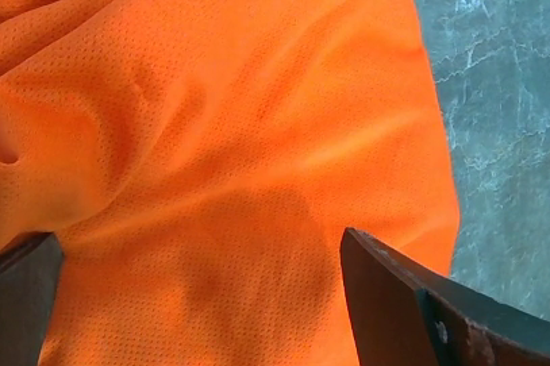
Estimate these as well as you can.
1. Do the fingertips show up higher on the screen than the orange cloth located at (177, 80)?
No.
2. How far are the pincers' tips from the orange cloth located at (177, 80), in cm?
Around 4.7 cm, I'd say.
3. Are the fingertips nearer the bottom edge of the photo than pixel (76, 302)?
No.
